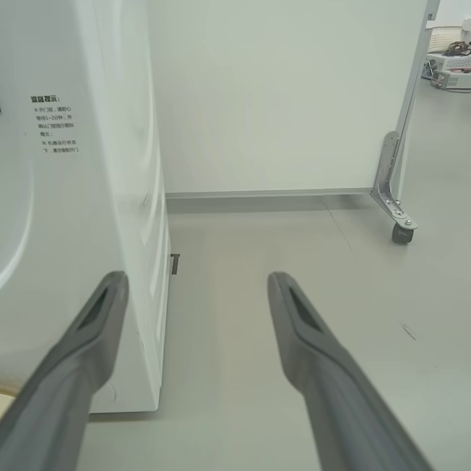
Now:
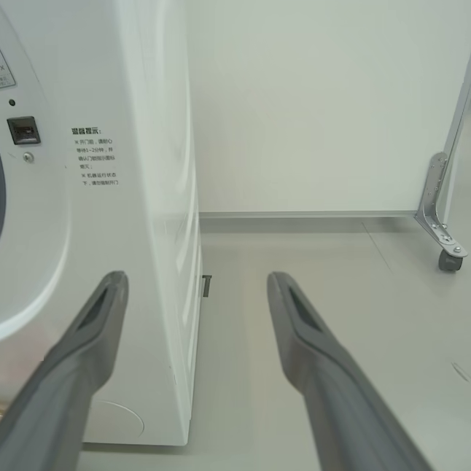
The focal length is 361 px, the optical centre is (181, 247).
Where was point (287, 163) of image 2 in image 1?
[250, 143]
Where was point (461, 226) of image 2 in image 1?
[413, 202]
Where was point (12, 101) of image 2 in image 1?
out of view
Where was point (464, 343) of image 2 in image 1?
[413, 308]
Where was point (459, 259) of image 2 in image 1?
[410, 231]
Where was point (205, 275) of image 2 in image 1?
[174, 253]
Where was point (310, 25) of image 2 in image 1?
[269, 6]
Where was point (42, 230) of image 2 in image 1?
[5, 201]
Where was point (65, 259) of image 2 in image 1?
[30, 228]
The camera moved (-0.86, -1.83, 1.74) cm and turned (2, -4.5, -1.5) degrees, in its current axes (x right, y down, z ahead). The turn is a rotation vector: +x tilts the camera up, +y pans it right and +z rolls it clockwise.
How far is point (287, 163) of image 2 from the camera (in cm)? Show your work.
Same point in image 1: (250, 143)
Lens distortion: small
With the camera's turn undone = (250, 143) rotated by (-2, 4.5, 1.5) degrees = (282, 157)
Shift in y = 157 − 163 = -6 px, too small to triangulate
Depth by eye ≈ 84.1 cm
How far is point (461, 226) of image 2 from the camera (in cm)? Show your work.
Same point in image 1: (413, 202)
Lens distortion: too large to triangulate
Depth by eye ≈ 92.9 cm
